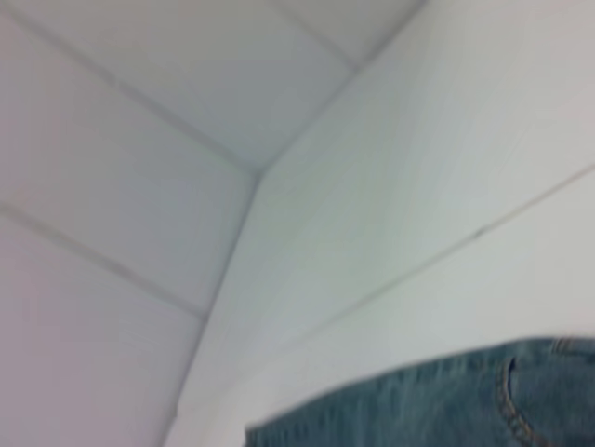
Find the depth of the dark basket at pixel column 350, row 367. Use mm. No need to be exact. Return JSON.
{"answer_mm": null}
Tell me how far into the scene point column 257, row 61 sits, measured from the camera. Use mm. No need to be exact. Return JSON.
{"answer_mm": 1039}
Say the depth of point column 423, row 47. Use mm. No need to be exact. Return JSON.
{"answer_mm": 811}
Any shorts in view? Return JSON.
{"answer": true}
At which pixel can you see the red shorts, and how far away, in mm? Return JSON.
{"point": null, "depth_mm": null}
